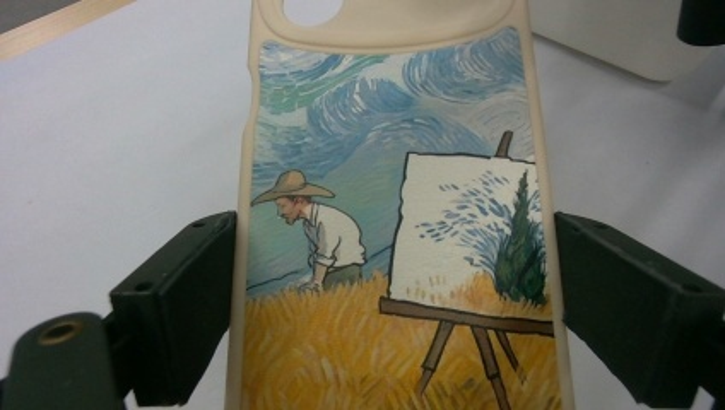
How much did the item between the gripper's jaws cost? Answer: Can't tell from the photo
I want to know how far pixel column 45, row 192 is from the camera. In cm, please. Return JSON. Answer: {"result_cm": 22.0}
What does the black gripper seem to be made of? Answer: Hard plastic, by the look of it
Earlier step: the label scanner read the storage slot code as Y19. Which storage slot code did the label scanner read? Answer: Y19
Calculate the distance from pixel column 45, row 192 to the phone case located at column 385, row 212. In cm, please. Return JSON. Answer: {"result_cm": 23.8}
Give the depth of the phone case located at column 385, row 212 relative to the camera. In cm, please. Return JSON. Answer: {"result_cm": 8.3}
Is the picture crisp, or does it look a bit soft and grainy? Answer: It looks a bit soft and grainy, though the main shapes are still clear.
